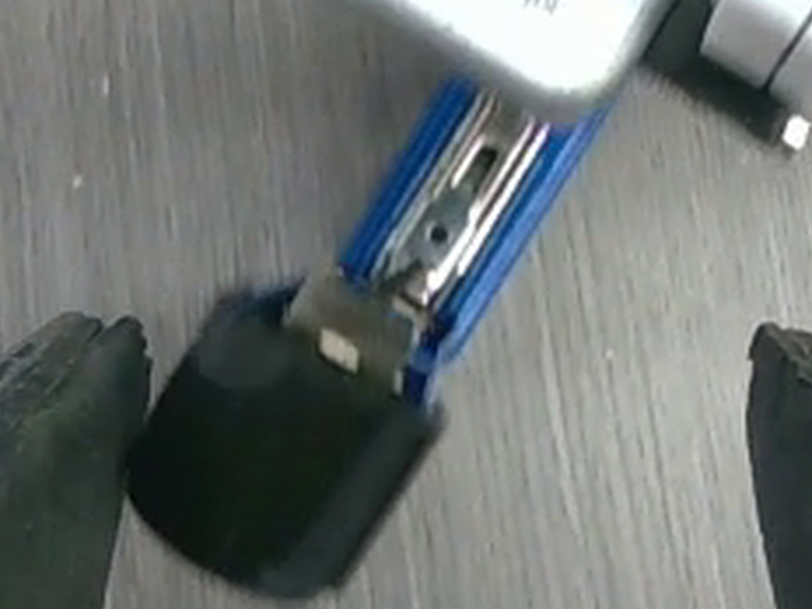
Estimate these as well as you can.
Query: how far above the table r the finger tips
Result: 14.5 centimeters
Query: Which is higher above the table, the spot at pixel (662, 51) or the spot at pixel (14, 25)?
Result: the spot at pixel (662, 51)
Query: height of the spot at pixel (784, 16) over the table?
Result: 19.2 centimeters
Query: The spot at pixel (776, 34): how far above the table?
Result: 19.0 centimeters
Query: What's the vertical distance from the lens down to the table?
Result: 29.5 centimeters
